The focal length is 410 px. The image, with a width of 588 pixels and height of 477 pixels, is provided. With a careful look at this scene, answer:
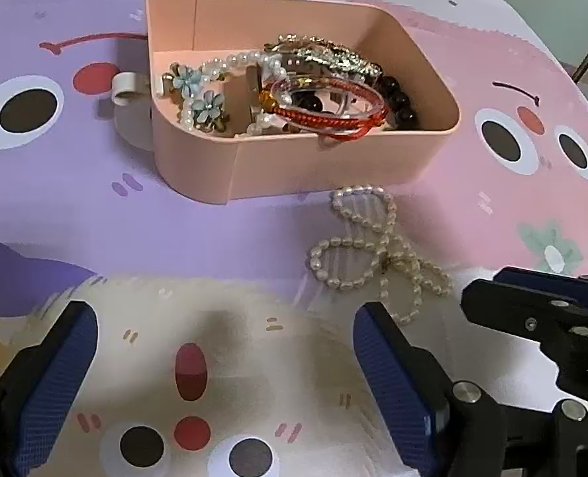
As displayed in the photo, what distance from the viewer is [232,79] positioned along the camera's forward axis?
0.246 m

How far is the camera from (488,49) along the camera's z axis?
0.369 meters

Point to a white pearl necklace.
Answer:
[375,247]

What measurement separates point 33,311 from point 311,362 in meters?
0.127

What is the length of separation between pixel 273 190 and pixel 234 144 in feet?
0.155

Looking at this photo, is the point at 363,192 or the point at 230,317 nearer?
the point at 230,317

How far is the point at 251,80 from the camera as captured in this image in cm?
21.6

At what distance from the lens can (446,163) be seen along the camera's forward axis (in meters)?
0.260

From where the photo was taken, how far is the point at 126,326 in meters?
0.163

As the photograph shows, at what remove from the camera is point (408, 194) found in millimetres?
237

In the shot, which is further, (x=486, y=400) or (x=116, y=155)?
(x=116, y=155)

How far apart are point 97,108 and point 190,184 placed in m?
0.088

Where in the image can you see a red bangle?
[328,111]

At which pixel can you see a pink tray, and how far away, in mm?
[289,167], 193 mm

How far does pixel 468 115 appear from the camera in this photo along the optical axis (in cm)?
29.4

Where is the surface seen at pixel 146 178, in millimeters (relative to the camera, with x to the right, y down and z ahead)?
(-76, -31, 200)

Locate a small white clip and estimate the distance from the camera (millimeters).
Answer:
(126,85), 188 millimeters

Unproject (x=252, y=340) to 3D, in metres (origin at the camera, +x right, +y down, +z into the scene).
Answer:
(-0.017, 0.045, 0.175)

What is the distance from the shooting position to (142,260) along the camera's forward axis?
0.179 metres

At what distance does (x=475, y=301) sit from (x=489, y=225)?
0.338ft

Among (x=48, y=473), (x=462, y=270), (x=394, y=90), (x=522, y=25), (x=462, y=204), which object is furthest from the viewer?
(x=522, y=25)
